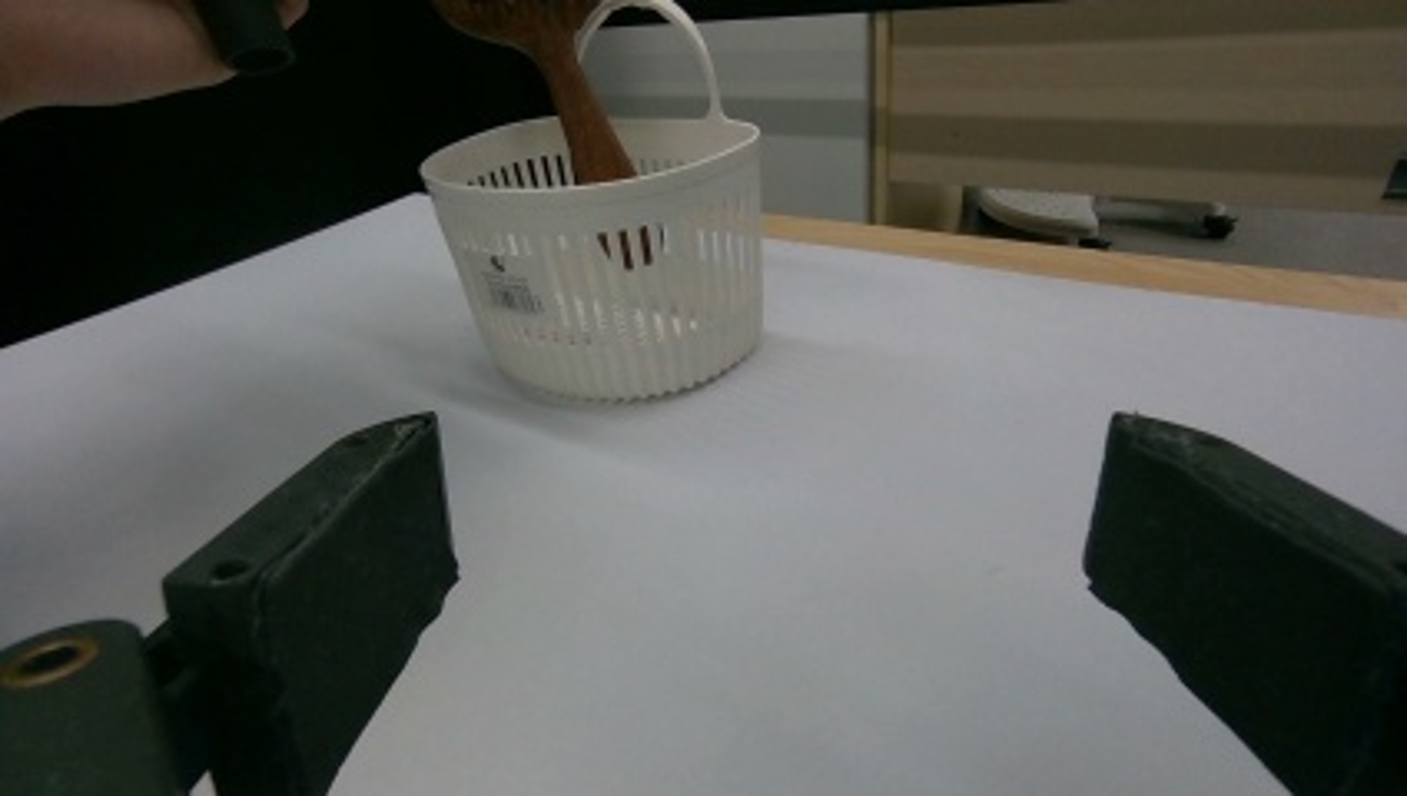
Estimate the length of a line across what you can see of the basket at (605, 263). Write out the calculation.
Real size ≈ 14.0 cm
Edges: (456, 264), (759, 153)
Size in the image = √((759 - 456)² + (264 - 153)²) = 323 px
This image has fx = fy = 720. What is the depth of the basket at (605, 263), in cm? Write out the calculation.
Distance from the camera = focal length × real size / size in the image = 720 × 14.0 / 323 = 31.2 cm
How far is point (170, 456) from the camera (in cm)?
33.2
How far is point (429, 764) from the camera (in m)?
0.189
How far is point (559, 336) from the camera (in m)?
0.307
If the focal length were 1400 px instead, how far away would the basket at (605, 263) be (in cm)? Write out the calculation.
Distance from the camera = focal length × real size / size in the image = 1400 × 14.0 / 323 = 60.7 cm
